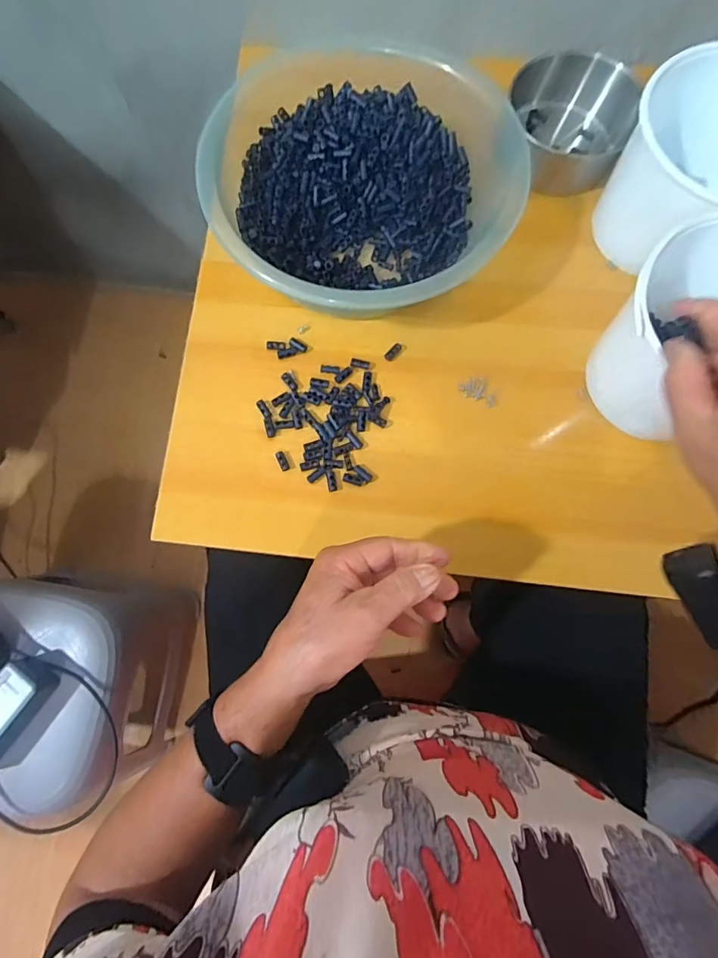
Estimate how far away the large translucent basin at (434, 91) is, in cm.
45.1
